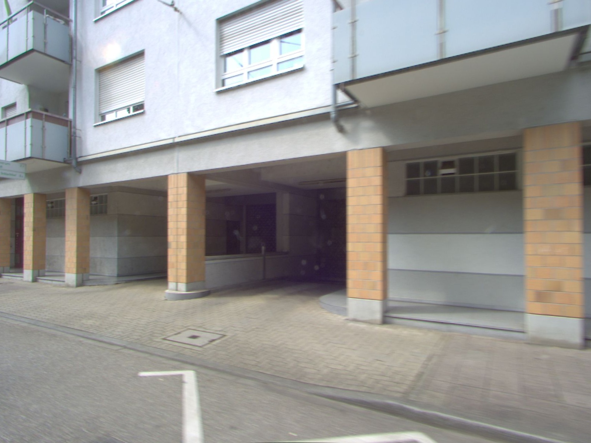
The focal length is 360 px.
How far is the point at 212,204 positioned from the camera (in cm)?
1534

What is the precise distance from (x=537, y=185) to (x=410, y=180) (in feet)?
7.98

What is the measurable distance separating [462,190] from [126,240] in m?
10.2

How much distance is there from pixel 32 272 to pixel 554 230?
548 inches

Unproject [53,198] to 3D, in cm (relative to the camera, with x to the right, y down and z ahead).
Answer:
(-927, -86, 1378)

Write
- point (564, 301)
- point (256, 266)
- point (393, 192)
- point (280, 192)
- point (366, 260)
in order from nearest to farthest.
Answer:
1. point (564, 301)
2. point (366, 260)
3. point (393, 192)
4. point (256, 266)
5. point (280, 192)

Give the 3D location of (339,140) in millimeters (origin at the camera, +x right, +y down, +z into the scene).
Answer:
(760, -1351, 6364)

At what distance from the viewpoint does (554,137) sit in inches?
189

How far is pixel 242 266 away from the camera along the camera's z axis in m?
9.93

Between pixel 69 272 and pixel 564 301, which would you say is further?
pixel 69 272

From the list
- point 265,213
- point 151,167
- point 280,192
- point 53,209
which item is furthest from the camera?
point 265,213

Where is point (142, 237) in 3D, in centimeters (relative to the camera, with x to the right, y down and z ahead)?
(-528, 54, 1241)

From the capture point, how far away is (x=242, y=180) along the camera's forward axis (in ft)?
32.8

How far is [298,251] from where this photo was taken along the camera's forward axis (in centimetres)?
1263

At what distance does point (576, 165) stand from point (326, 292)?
548cm

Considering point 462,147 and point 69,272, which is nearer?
point 462,147

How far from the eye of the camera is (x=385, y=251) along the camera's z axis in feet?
19.9

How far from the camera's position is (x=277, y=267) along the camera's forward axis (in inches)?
450

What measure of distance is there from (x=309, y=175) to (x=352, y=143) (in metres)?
3.95

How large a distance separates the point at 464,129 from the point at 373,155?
1.38 m

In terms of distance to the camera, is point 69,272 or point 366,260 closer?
point 366,260

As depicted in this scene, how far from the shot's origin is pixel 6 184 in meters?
12.9

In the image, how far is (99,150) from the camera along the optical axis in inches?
393
